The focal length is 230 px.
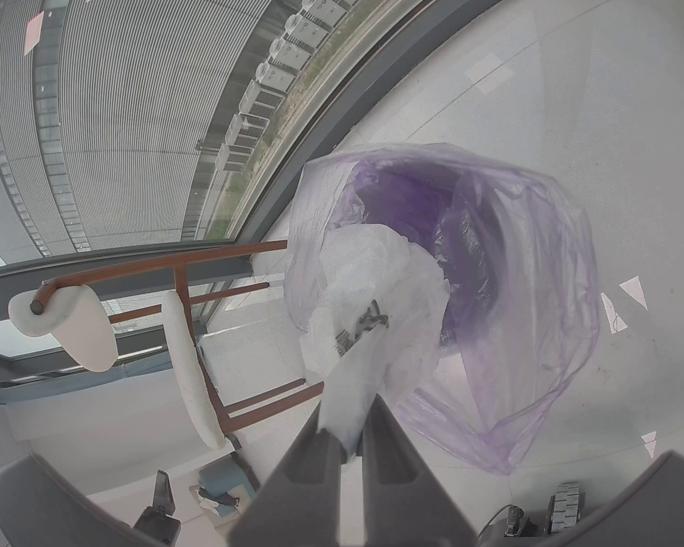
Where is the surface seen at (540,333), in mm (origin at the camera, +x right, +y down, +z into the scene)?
(330, 100, 302)

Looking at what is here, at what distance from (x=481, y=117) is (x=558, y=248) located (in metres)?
0.272

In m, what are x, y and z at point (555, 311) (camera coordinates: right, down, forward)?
(0.345, 0.062, 0.284)

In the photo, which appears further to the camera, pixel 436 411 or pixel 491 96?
pixel 436 411

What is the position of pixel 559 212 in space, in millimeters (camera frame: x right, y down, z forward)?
(342, -97, 269)

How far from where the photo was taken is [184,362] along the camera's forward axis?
1.167ft

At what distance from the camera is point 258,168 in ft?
2.165

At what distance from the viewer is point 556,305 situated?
28.2 cm

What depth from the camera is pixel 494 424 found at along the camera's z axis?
1.229 ft

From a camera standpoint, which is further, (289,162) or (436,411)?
(289,162)

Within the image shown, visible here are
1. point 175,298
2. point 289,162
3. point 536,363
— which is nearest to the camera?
point 536,363

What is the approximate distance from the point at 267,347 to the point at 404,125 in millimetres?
1028

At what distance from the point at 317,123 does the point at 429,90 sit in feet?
0.985

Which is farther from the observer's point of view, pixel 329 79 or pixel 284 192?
pixel 284 192

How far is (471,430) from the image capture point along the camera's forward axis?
1.365ft

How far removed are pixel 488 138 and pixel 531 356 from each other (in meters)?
0.400

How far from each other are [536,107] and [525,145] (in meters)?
0.077

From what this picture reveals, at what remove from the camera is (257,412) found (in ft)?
1.384

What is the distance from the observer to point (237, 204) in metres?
0.788

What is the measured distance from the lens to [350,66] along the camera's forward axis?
429 millimetres

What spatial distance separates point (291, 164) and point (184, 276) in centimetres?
43.0

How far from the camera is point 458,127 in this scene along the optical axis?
372mm

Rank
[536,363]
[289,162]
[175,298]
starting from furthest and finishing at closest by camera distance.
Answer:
[289,162], [175,298], [536,363]
